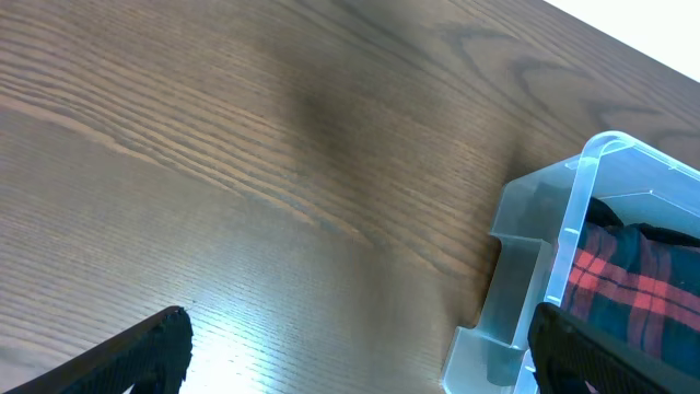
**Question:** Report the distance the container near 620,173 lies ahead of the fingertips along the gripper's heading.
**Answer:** Roughly 0.212 meters.

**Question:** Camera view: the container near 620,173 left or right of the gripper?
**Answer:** Right.

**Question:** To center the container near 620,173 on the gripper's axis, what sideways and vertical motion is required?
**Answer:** Right: 0.233 meters, down: 0.043 meters.

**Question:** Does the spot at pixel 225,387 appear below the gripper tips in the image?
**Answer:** Yes.

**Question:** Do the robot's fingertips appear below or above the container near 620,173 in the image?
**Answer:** Below.

